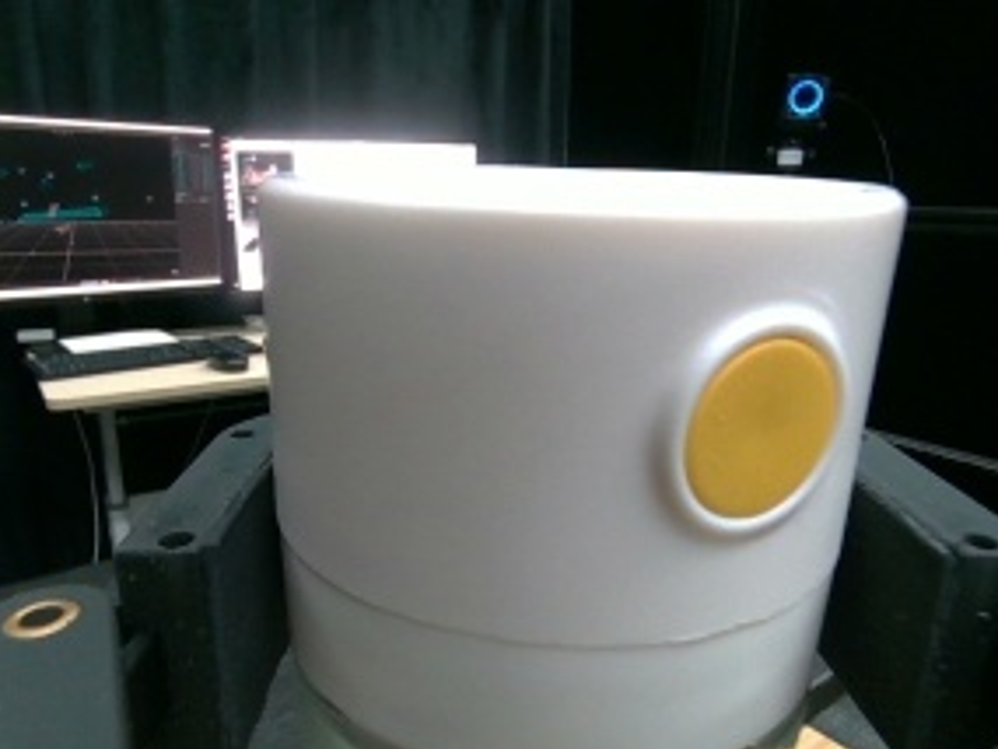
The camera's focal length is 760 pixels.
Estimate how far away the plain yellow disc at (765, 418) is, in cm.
5.9
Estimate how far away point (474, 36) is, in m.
2.026
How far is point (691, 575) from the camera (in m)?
0.065
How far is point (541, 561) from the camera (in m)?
0.063
